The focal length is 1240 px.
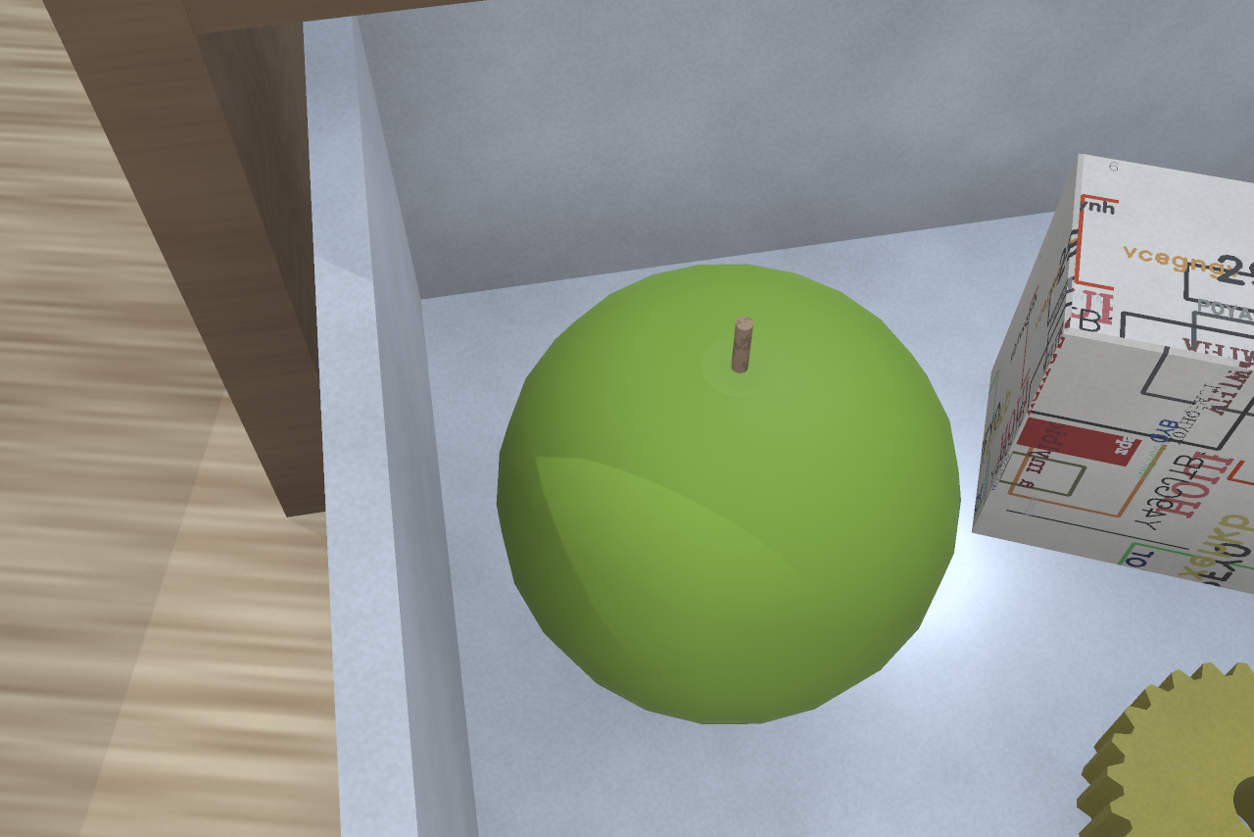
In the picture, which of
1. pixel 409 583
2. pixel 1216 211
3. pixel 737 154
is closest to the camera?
pixel 409 583

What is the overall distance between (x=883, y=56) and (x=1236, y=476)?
0.10 meters

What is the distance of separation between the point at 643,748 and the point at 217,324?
0.349 ft

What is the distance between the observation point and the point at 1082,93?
26.5 cm

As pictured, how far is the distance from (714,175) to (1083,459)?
9.7 cm

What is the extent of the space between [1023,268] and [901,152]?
0.139 feet

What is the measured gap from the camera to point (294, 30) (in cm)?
27.7

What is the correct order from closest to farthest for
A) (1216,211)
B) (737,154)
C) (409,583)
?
1. (409,583)
2. (1216,211)
3. (737,154)

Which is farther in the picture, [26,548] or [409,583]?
[26,548]

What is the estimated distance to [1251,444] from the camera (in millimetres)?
203

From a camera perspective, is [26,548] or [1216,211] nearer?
[1216,211]

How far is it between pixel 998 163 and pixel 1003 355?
5.0cm

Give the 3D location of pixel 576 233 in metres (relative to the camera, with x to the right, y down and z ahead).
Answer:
(-0.011, -0.041, 0.273)

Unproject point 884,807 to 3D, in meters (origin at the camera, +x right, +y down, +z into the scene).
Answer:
(0.045, 0.068, 0.217)

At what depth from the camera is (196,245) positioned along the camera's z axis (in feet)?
0.66

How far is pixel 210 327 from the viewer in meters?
0.22

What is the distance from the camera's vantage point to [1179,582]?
241 millimetres

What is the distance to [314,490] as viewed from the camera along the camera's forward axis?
267 mm

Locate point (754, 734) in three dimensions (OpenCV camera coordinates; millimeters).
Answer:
(23, 57, 225)

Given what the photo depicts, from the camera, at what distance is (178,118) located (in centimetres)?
18.0

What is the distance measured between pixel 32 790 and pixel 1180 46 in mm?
275

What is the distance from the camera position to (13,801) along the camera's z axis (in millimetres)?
240

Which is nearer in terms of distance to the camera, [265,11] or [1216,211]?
[265,11]
